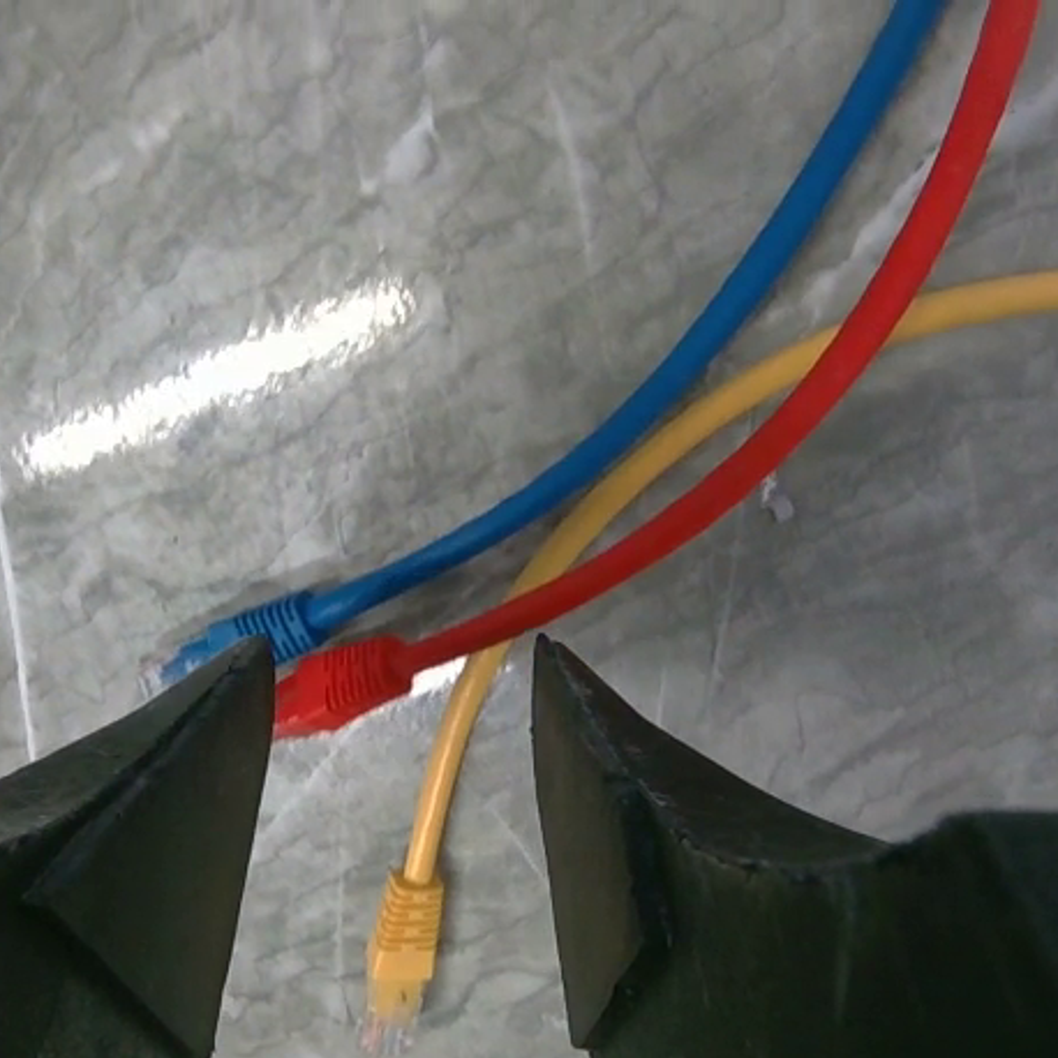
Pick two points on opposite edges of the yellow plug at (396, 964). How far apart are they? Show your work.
True size ≈ 1.4 cm
Edge pixels: (368, 960), (432, 969)
Size in the image = sqrt((432 - 368)^2 + (969 - 960)^2) = 65 px
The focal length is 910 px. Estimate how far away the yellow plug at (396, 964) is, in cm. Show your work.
Distance = focal length * true size / size in the image = 910 * 1.4 / 65 = 19.6 cm
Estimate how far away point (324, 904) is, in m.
0.203
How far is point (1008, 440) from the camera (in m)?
0.147
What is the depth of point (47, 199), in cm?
17.2
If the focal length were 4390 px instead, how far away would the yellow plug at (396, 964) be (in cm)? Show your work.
Distance = focal length * true size / size in the image = 4390 * 1.4 / 65 = 94.6 cm
